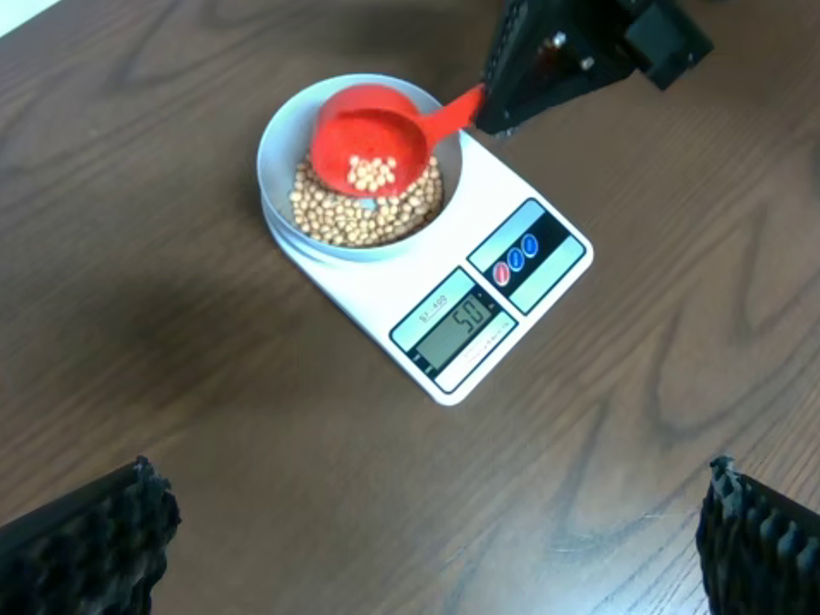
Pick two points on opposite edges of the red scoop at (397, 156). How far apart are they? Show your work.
Physical size ≈ 5.7 cm
Endpoints: (397, 91), (397, 194)
Apparent size = 194 - 91 = 103 px
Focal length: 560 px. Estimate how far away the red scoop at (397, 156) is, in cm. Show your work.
Distance = focal length × physical size / apparent size = 560 × 5.7 / 103 = 31.0 cm
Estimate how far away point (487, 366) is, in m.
0.357
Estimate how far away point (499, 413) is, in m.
0.361
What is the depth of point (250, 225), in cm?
39.7
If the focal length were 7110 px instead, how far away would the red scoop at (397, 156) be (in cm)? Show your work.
Distance = focal length × physical size / apparent size = 7110 × 5.7 / 103 = 393.5 cm
